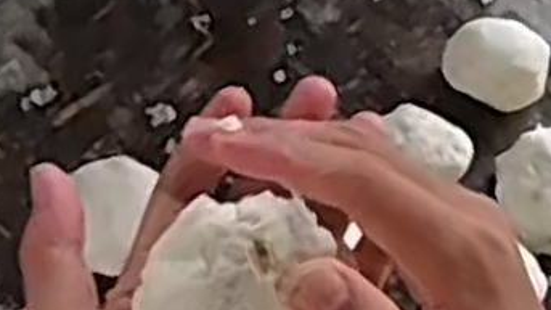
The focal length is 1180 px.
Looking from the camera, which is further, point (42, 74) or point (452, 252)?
point (42, 74)

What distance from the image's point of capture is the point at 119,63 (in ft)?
3.075

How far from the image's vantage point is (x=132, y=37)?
94.7 cm

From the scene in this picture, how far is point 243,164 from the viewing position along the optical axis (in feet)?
1.166

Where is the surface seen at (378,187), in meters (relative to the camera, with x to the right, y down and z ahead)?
(0.030, 0.009, 0.348)

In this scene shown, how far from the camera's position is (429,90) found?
89.6 cm

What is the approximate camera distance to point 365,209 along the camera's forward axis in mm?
349

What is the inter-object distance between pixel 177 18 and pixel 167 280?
1.982ft

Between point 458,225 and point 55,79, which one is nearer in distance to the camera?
point 458,225

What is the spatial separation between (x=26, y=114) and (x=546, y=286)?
1.344 feet

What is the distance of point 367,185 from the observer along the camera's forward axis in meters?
0.348

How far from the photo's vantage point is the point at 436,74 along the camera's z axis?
895 mm

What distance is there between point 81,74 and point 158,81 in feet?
0.200

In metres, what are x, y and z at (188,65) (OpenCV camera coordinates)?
(-0.067, -0.069, 0.926)

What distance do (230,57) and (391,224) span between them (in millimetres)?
591

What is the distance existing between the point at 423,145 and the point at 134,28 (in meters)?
0.266

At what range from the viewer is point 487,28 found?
33.98 inches

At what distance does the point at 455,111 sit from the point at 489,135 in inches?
1.23

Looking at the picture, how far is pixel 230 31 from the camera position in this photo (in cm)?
93.7

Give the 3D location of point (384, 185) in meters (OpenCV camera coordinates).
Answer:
(0.032, 0.009, 0.348)
